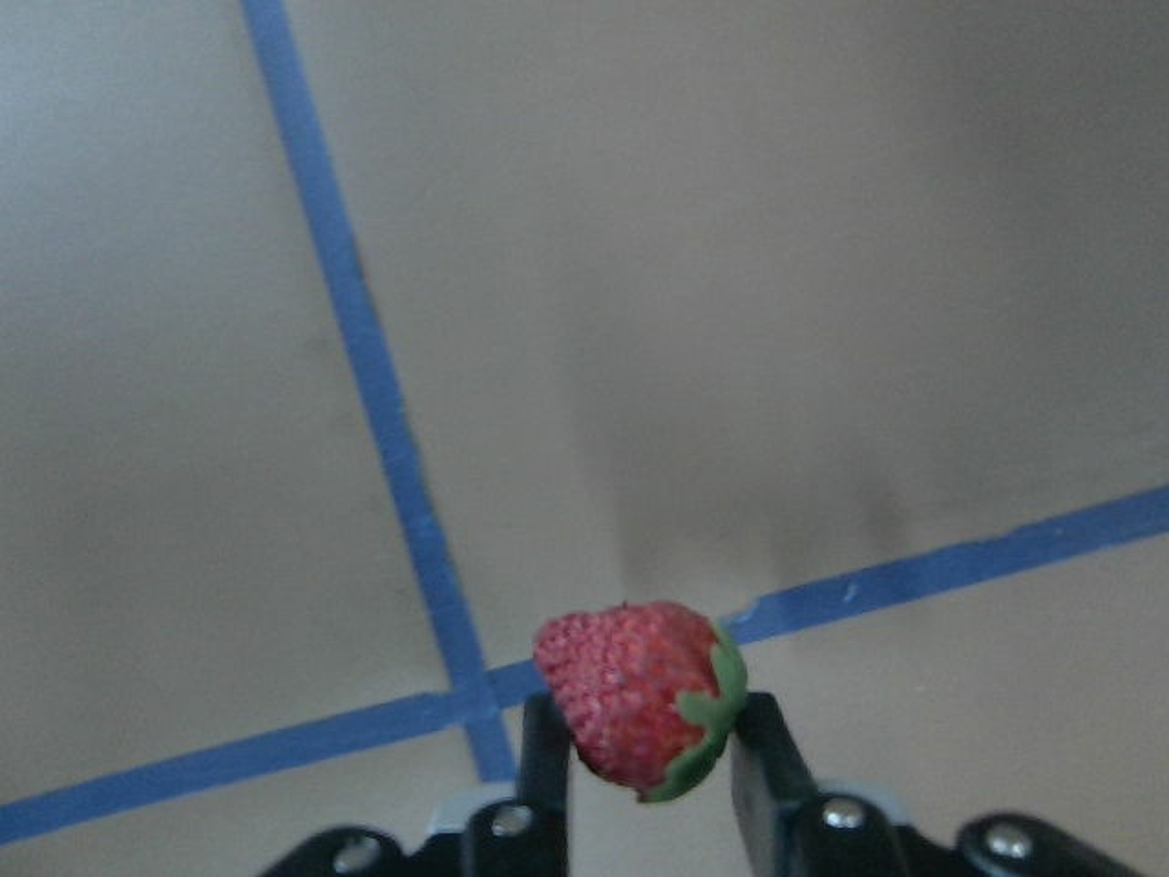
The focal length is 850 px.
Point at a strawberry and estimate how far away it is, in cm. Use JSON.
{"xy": [647, 680], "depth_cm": 13.8}
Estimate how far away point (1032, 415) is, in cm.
18.7
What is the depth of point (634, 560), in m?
0.202
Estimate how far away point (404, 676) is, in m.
0.212
